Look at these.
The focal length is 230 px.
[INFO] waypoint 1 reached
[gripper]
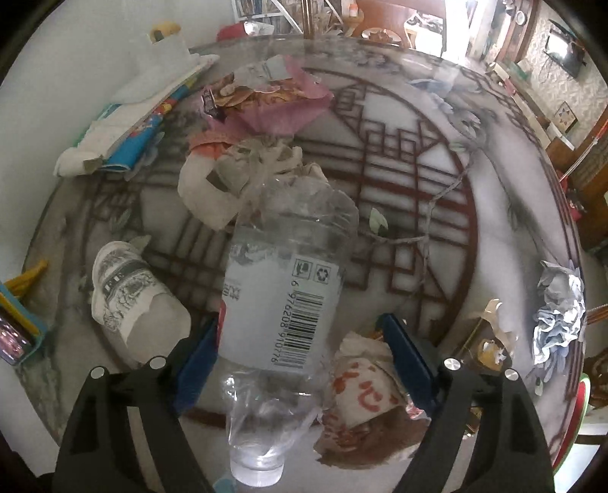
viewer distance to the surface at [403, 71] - 0.262 m
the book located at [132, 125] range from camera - 0.205 m
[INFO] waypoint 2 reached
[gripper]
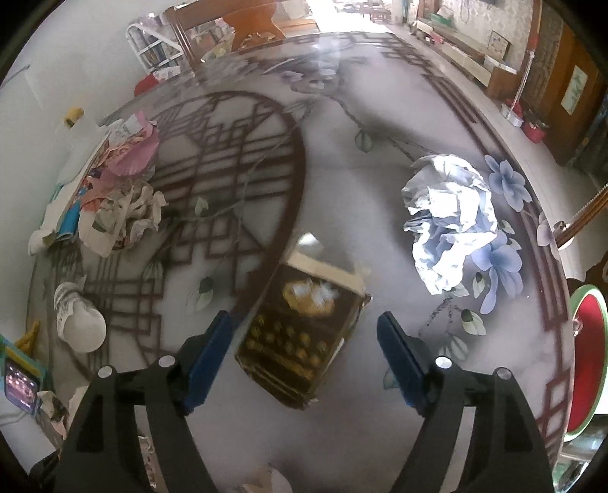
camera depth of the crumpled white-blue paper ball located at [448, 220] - 0.102 m
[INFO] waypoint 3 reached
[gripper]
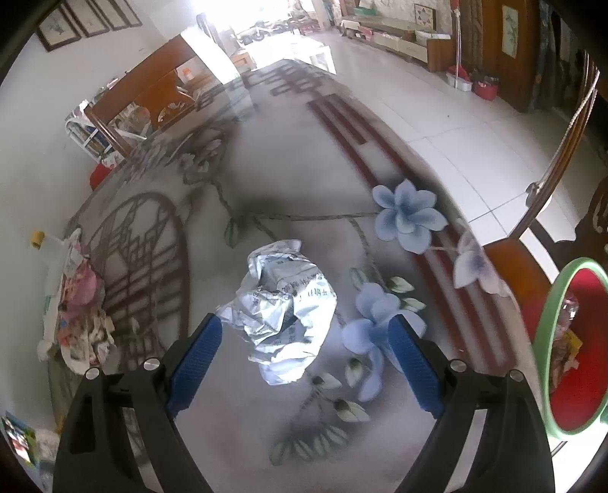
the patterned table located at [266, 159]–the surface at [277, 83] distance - 0.220 m
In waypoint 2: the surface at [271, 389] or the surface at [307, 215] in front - The surface at [271, 389]
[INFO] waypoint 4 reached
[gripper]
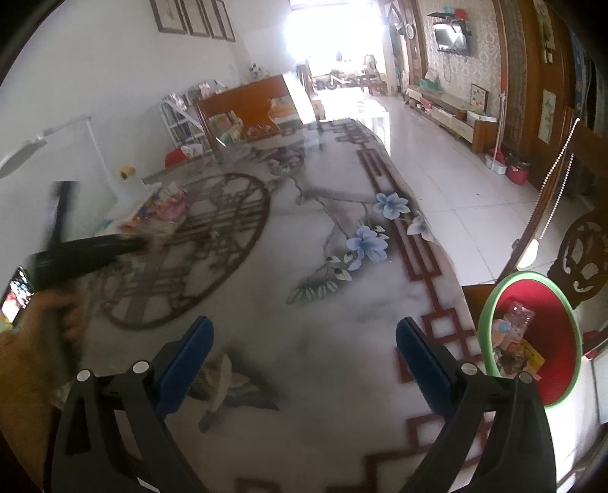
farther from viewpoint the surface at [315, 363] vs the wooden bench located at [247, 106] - The wooden bench located at [247, 106]
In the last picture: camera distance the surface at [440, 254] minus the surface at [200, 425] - 0.077 m
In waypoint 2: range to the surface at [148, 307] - 0.160 m
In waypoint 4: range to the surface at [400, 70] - 3.216 m
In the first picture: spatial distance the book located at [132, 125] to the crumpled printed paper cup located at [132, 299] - 0.251 m
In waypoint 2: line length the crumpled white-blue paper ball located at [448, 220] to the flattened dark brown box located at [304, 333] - 0.094 m
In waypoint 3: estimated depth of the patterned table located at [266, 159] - 0.233 m
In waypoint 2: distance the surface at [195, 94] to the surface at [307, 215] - 0.336 m
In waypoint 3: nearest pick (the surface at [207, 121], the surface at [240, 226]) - The surface at [240, 226]
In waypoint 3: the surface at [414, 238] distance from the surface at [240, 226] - 0.146 m
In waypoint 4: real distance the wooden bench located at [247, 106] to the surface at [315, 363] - 0.795 m
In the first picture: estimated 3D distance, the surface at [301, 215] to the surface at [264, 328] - 0.047 m
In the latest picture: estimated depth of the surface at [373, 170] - 0.406 m
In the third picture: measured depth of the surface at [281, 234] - 0.187 m
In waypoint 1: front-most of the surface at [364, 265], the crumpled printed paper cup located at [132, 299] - The crumpled printed paper cup located at [132, 299]
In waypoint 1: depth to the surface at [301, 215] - 0.091 m
